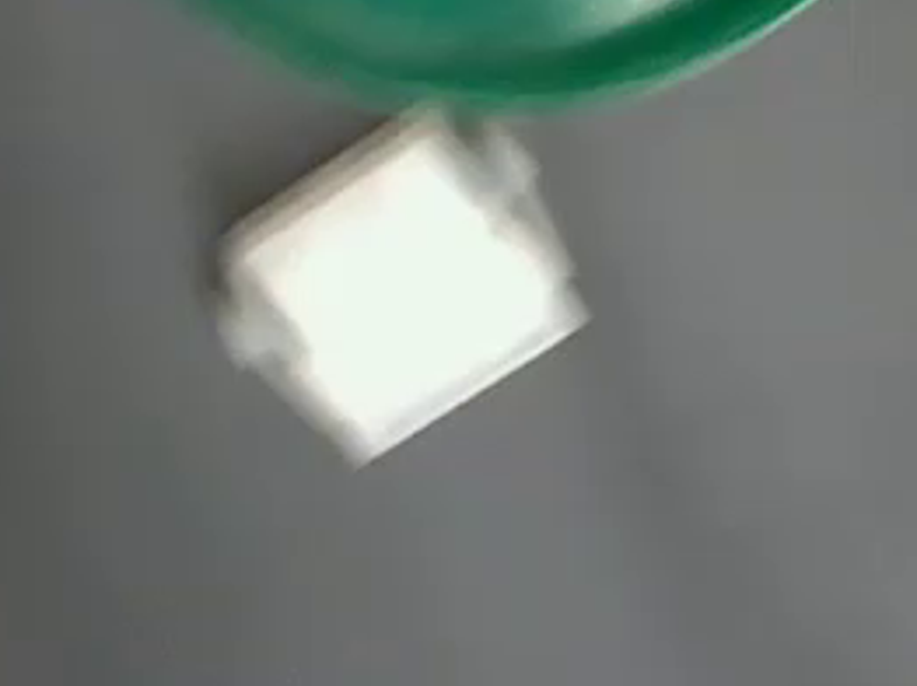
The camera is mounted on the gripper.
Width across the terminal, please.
Approx. 33 mm.

